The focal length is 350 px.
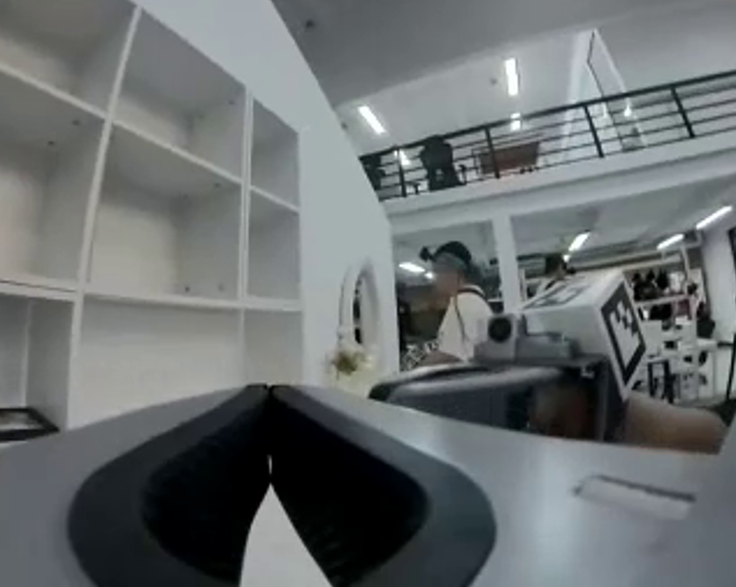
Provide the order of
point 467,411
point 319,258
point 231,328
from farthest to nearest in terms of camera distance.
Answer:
point 319,258, point 231,328, point 467,411

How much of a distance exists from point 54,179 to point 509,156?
5.317 m

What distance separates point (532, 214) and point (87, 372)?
16.138 feet

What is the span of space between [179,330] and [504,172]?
4.932 metres

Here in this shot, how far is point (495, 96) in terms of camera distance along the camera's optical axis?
5362mm

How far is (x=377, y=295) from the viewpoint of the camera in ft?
7.823

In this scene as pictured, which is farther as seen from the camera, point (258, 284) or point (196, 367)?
point (258, 284)

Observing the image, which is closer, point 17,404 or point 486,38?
point 17,404

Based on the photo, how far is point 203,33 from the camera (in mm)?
996

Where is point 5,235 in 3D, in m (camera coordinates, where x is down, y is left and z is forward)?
(-0.080, 0.694, 0.446)

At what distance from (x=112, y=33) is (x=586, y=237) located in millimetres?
6612

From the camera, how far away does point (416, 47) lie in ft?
15.168

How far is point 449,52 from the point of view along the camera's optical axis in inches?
182.42

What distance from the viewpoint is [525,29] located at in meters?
4.349

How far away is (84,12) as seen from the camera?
444mm

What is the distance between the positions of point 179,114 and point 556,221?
528.7 centimetres

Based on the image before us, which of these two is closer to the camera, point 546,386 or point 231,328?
point 546,386

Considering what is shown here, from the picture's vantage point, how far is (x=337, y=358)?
1770 millimetres

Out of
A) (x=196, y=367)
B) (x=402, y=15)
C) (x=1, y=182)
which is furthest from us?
(x=402, y=15)

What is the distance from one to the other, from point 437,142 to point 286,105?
396.9 centimetres

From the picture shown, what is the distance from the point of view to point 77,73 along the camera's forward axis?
1.787 feet

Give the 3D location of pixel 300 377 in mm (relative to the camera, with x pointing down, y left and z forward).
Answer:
(264, 200, 1094)

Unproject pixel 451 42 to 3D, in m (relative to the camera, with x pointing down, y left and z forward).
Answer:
(-3.644, -1.469, 4.557)
